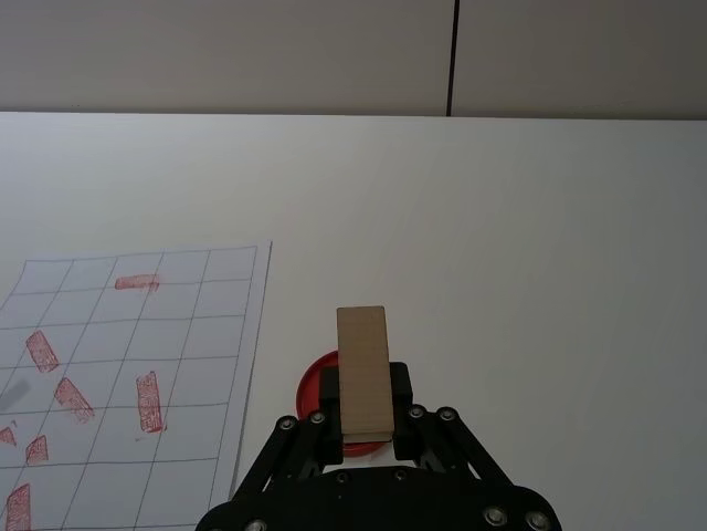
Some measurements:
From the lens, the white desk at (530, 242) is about 336mm away.
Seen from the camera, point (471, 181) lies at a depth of 382mm.
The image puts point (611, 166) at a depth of 381mm.
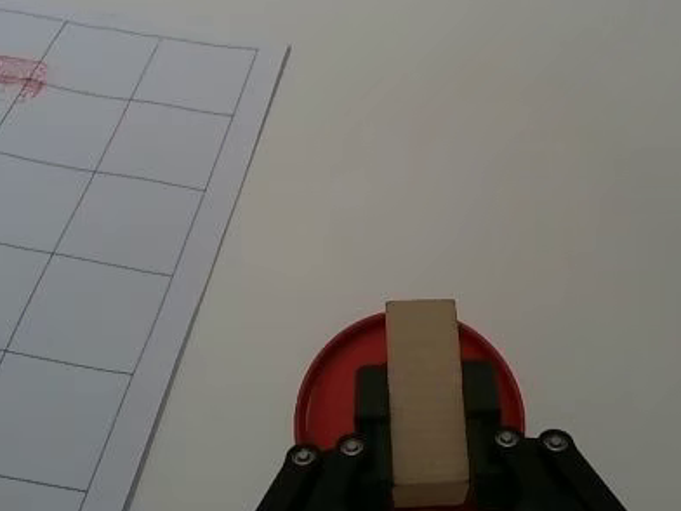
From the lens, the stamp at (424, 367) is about 169mm away.
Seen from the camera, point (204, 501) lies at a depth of 195mm.
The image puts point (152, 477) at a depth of 198mm.
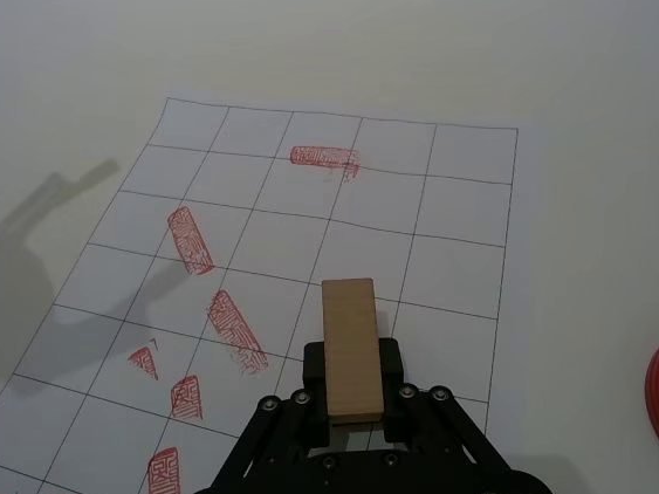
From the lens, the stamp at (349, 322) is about 174mm away.
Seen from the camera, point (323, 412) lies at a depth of 155mm.
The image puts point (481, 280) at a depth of 174mm.
